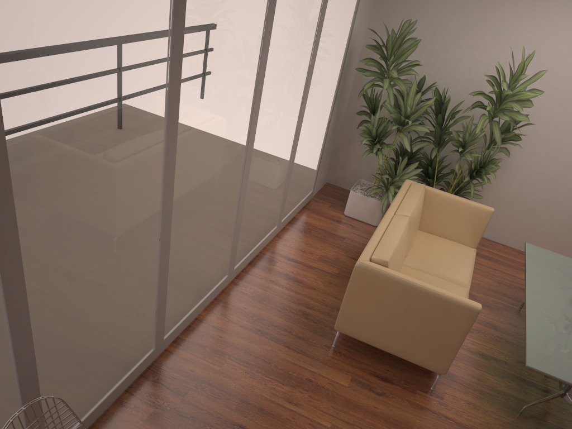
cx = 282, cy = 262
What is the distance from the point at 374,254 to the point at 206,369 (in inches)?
55.6

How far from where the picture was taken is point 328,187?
20.3 feet

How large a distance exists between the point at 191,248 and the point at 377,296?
131cm

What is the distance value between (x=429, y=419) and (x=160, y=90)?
2681mm

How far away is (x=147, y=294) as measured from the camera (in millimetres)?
2912

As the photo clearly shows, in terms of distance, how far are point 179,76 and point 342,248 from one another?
299 cm

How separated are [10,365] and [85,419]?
87 cm

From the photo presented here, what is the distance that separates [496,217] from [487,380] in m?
2.51

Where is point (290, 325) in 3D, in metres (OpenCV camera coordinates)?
(0.06, 0.50, 3.91)

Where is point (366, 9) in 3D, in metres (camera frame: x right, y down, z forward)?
(0.86, -2.58, 5.04)

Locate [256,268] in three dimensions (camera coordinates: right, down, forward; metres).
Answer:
(-0.23, 0.05, 4.47)

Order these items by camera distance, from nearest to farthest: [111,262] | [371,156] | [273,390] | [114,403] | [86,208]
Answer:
[86,208]
[111,262]
[114,403]
[273,390]
[371,156]

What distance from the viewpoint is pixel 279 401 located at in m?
3.27

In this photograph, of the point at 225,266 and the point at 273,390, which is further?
the point at 225,266

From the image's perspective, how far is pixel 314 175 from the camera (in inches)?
219

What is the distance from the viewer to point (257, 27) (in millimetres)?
2941

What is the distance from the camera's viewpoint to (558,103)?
4.93 metres

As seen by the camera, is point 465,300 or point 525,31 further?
point 525,31

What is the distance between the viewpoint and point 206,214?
3.27 m

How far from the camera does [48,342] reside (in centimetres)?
221

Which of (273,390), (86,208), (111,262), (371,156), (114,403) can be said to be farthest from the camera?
(371,156)

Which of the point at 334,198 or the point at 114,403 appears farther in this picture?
the point at 334,198

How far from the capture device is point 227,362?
11.4 ft
